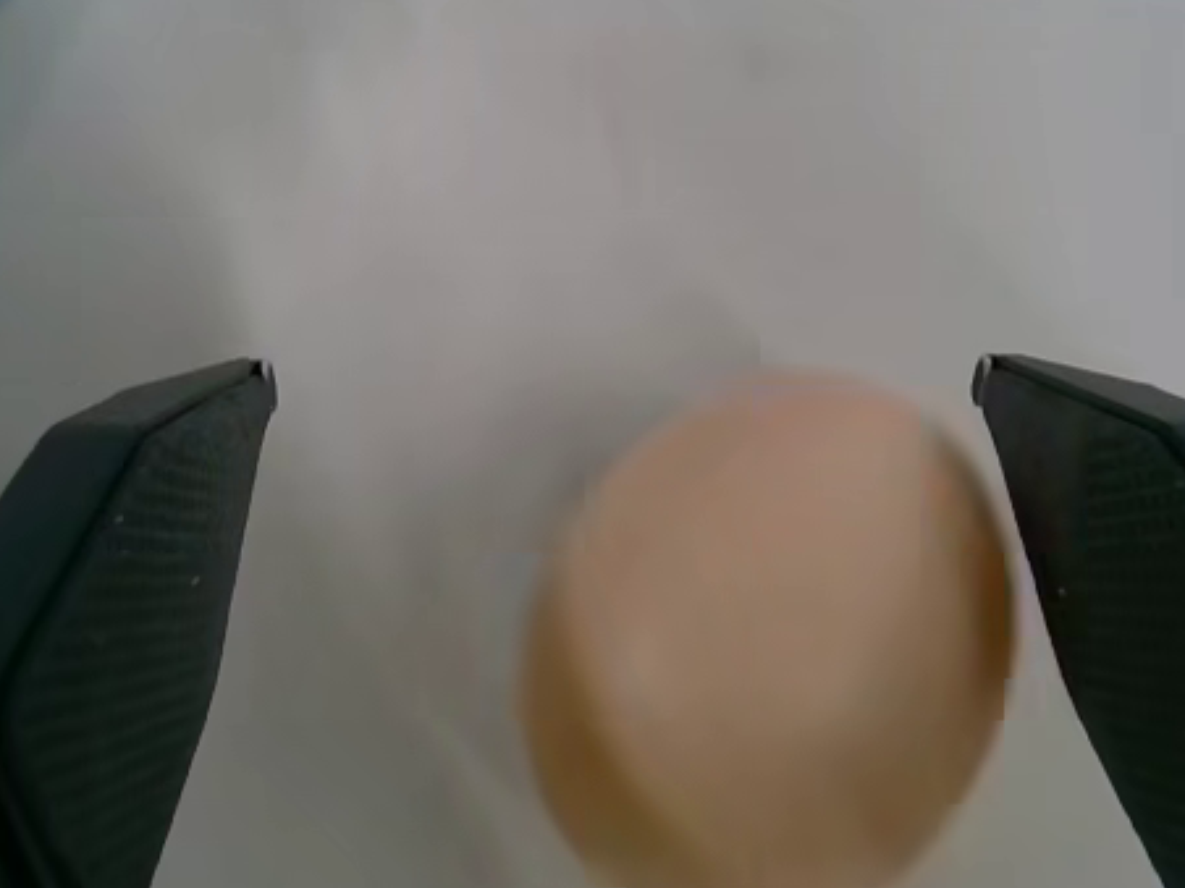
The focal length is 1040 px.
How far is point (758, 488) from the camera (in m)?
0.08
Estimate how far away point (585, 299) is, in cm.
14.9
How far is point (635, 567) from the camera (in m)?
0.08
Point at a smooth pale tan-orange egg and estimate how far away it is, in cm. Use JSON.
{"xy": [774, 629], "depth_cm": 8.0}
